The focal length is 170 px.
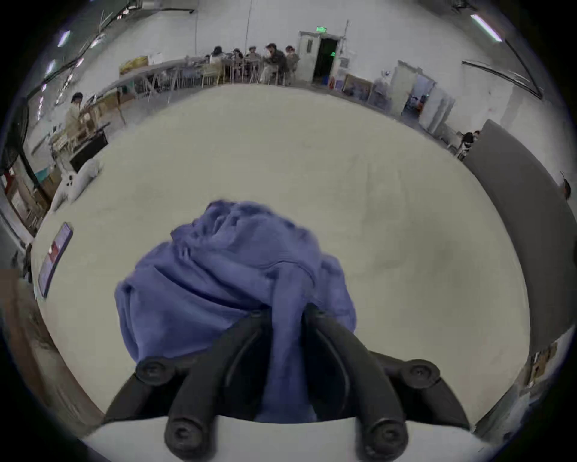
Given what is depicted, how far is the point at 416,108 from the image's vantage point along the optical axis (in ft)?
15.329

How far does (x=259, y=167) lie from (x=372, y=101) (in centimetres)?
655.1

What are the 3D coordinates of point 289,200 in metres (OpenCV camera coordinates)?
(0.001, -0.044, 0.237)

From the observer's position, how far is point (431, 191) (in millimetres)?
339

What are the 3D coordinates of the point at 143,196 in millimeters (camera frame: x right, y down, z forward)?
(-237, -58, 211)

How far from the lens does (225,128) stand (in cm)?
36.0

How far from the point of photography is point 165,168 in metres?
0.253

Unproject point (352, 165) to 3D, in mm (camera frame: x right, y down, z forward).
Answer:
(131, -136, 319)

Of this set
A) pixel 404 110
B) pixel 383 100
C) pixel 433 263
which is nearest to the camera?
pixel 433 263

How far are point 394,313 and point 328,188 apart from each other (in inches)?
8.10

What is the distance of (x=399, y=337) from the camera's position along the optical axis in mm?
145

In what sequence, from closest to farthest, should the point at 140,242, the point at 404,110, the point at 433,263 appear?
the point at 140,242, the point at 433,263, the point at 404,110

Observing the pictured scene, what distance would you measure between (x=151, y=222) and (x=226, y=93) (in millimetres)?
803

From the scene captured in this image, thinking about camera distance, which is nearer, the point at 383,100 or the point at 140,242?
the point at 140,242

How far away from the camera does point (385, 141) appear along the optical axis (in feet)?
1.525

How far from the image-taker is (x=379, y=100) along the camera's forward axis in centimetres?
408.4

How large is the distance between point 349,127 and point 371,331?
571 millimetres

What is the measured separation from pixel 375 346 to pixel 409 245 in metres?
0.163

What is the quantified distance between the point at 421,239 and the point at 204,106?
77.1cm

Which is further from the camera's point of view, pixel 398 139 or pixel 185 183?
pixel 398 139

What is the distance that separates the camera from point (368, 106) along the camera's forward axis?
4.022m

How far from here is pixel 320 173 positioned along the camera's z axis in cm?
28.6

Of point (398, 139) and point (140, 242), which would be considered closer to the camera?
point (140, 242)
